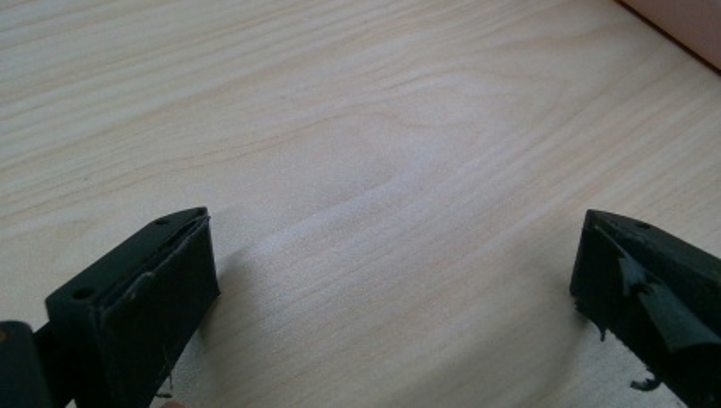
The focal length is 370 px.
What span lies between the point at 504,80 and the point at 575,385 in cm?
12.7

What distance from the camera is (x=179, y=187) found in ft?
0.471

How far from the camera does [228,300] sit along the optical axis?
12.6 centimetres

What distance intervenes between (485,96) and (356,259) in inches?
3.78

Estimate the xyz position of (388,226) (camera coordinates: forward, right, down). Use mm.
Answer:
(139, 10, 8)

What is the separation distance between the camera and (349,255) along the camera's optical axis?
13.4 centimetres

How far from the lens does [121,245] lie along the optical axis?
7.6cm

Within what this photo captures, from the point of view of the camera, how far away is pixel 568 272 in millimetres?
133

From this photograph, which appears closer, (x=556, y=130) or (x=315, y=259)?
(x=315, y=259)

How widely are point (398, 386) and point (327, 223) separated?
0.060 metres

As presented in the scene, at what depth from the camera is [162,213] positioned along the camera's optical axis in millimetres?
140

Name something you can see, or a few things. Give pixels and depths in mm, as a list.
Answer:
- basket (681, 26): 176 mm

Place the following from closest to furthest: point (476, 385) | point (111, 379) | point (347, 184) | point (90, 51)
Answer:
point (111, 379) → point (476, 385) → point (347, 184) → point (90, 51)

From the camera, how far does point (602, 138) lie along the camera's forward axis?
158 mm

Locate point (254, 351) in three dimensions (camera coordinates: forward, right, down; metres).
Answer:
(0.119, -0.035, 0.048)

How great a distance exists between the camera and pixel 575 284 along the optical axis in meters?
0.097

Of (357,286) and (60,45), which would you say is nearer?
(357,286)

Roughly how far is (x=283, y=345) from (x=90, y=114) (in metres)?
0.130
